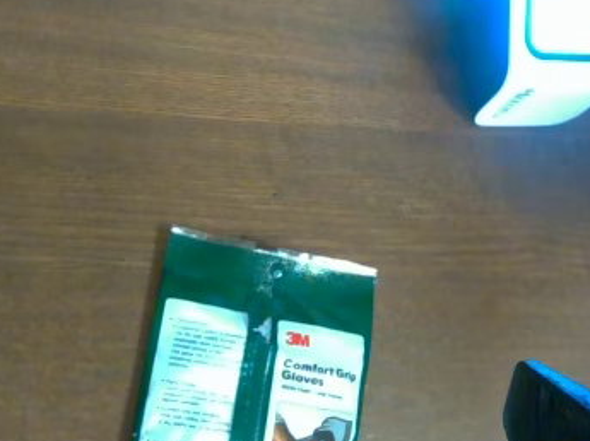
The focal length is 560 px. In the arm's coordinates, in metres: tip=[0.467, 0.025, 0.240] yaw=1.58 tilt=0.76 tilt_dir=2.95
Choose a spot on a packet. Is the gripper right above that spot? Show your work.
Packet: at (259, 351)
Going straight down, the gripper lands at: (156, 373)
Error right in the picture: about 0.062 m
Error up in the picture: about 0.012 m
Picture right, in the arm's axes = (cos(yaw), sin(yaw)) = (cos(1.58), sin(1.58)) = (-0.009, 1.000)
Picture up, in the arm's axes = (-sin(yaw), cos(yaw)) = (-1.000, -0.009)
Move = error right * picture right + error up * picture up = 0.062 * (-0.009, 1.000) + 0.012 * (-1.000, -0.009) = (-0.013, 0.062) m
Target = tip + move = (0.467, 0.025) + (-0.013, 0.062) = (0.454, 0.087) m
Length of the move = sqrt((-0.013)^2 + 0.062^2) = 0.063 m
Lined up (within 0.02 m)? 0.063 >= 0.02, so no
